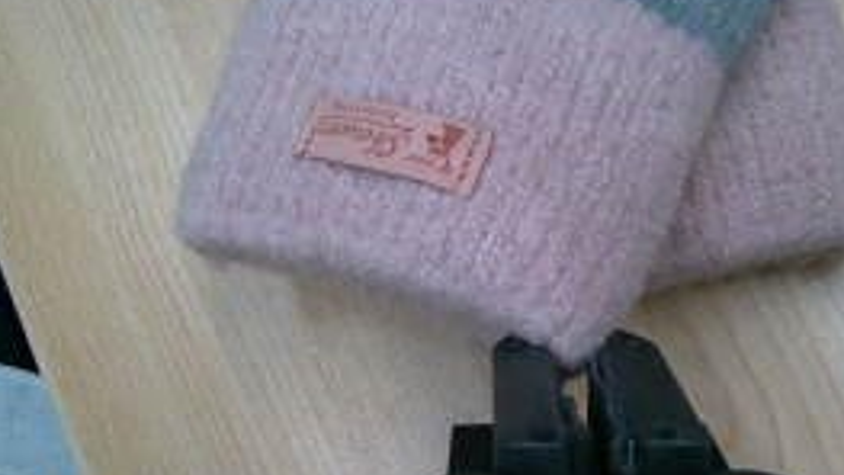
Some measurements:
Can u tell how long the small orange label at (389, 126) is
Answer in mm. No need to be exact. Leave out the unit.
30
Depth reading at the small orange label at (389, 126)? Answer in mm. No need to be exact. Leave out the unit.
111
